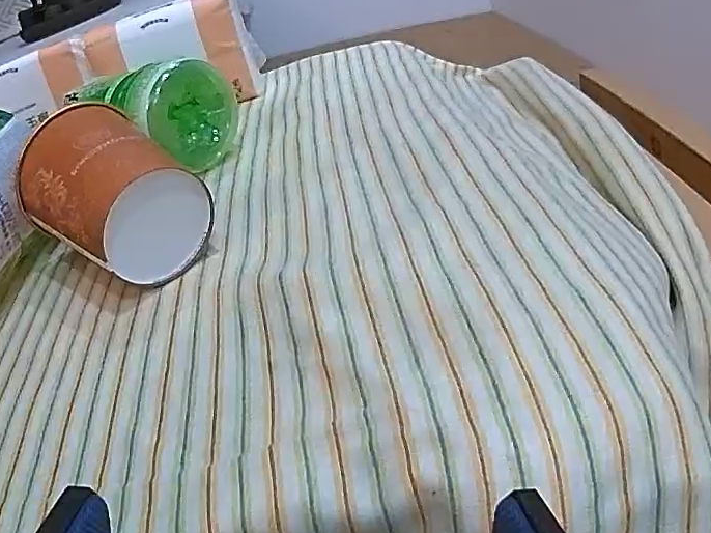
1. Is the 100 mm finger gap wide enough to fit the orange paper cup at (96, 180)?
Yep.
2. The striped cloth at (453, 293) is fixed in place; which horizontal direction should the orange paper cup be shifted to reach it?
Right.
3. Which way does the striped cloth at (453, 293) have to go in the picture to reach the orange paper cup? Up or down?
Up.
